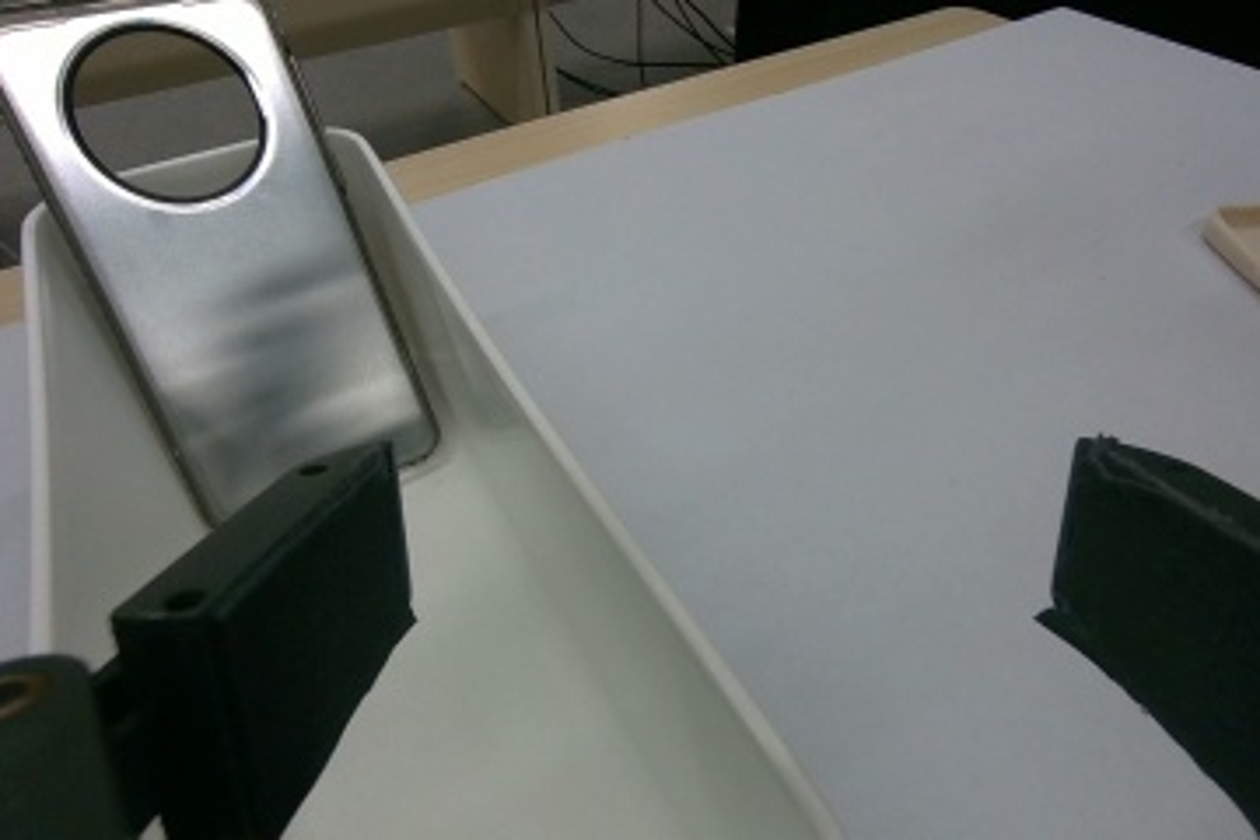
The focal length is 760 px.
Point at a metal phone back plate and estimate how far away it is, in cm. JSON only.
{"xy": [232, 274], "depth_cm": 24.0}
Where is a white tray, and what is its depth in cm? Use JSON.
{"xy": [554, 722], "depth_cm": 20.8}
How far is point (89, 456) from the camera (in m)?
0.180
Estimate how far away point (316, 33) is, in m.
1.443
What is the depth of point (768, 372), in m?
0.307
